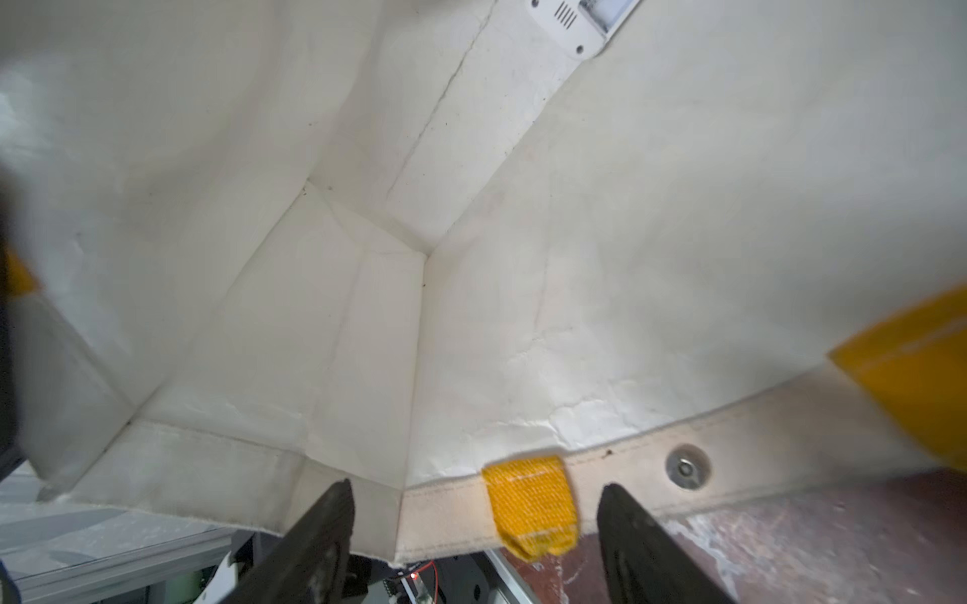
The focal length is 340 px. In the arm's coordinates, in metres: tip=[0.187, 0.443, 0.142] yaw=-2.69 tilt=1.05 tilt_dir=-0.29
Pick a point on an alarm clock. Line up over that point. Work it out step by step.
Alarm clock: pixel (570, 21)
Going straight down, the gripper lands at: (605, 458)
Offset right in the picture ≈ -0.019 m
Offset up in the picture ≈ 0.217 m
Picture right, in the arm's axes = (cos(yaw), sin(yaw)) = (cos(-2.69), sin(-2.69)) = (-0.900, -0.436)
Picture up, in the arm's axes = (-sin(yaw), cos(yaw)) = (0.436, -0.900)
Move = offset right × picture right + offset up × picture up = -0.019 × (-0.900, -0.436) + 0.217 × (0.436, -0.900) = (0.112, -0.187) m
New position = tip + move = (0.187, 0.443) + (0.112, -0.187) = (0.299, 0.256) m
Length of the move = √(0.112² + (-0.187)²) = 0.218 m
Lined up before moving (within 0.02 m)? 0.218 ≥ 0.02, so no
